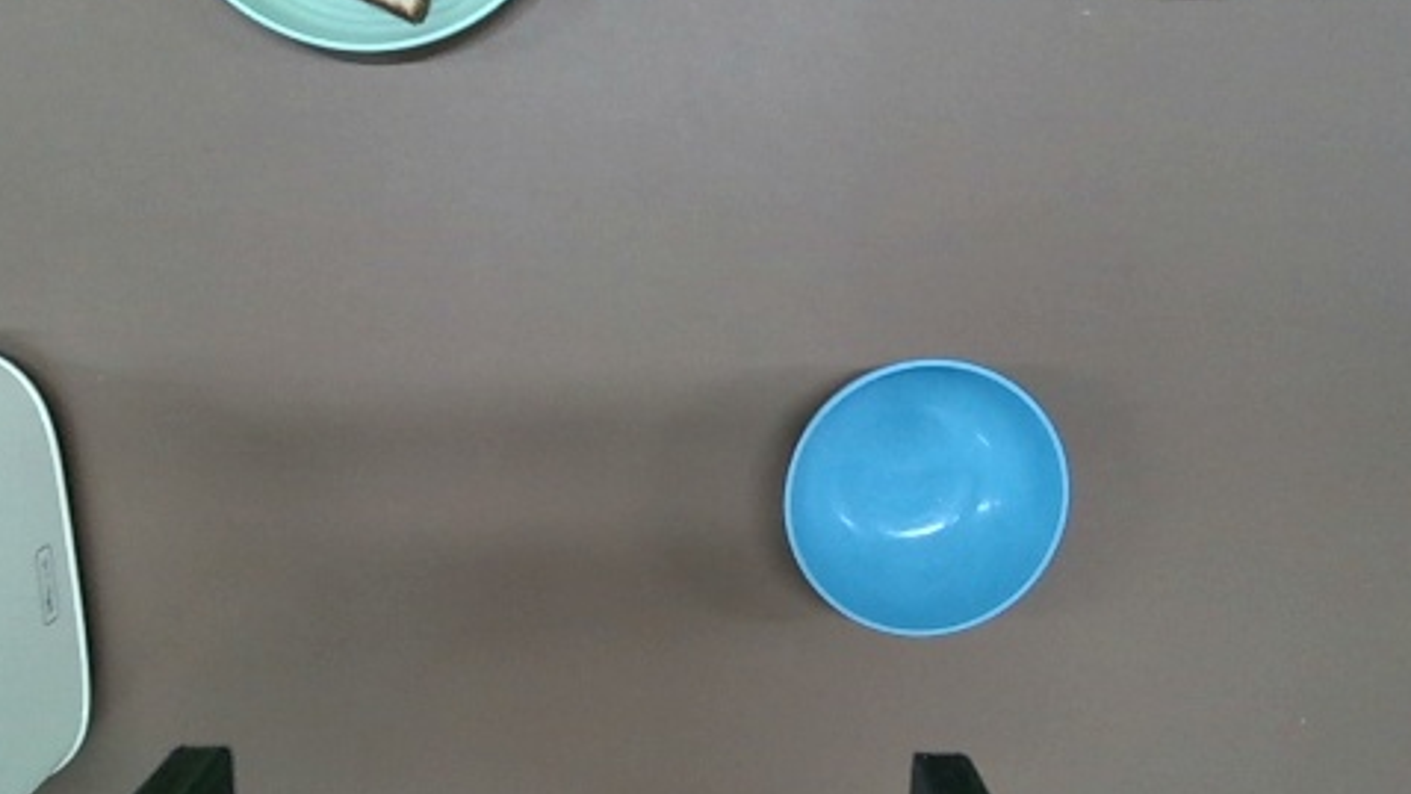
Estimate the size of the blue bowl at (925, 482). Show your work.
Real size ≈ 13.3 cm
Edges: (786, 497), (1067, 497)
Size in pixels = 1067 − 786 = 281 px
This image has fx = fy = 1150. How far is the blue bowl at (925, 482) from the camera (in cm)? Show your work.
Depth = focal length × real size ÷ size in pixels = 1150 × 13.3 ÷ 281 = 54.4 cm
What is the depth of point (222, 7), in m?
0.549
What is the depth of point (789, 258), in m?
0.573
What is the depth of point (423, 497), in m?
0.589
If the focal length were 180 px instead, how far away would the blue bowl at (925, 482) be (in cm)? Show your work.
Depth = focal length × real size ÷ size in pixels = 180 × 13.3 ÷ 281 = 8.5 cm
